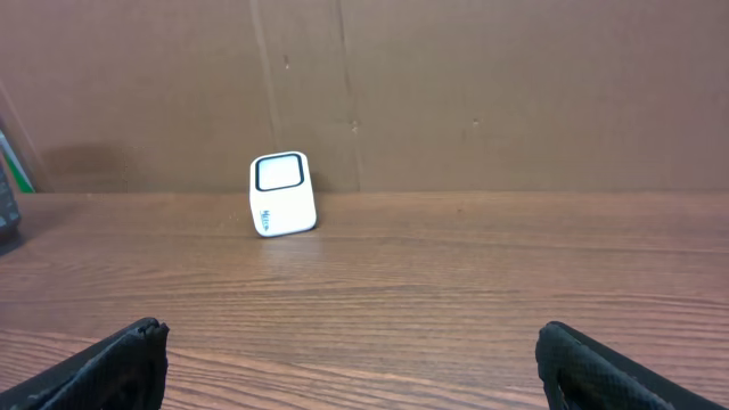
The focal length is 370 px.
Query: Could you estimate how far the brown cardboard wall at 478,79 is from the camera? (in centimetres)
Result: 53.5
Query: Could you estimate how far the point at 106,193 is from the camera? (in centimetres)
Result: 80.4
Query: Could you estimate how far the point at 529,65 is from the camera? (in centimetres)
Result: 51.1
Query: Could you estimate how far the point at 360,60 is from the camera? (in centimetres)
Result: 56.4
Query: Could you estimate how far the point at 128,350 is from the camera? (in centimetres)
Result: 8.0
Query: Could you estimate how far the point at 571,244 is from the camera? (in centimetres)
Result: 44.2
